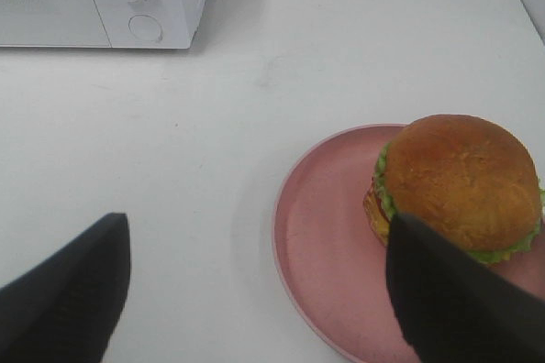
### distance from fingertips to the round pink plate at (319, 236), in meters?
0.265

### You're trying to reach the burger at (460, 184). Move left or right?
right

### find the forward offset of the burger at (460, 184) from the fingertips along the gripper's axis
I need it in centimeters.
16.4

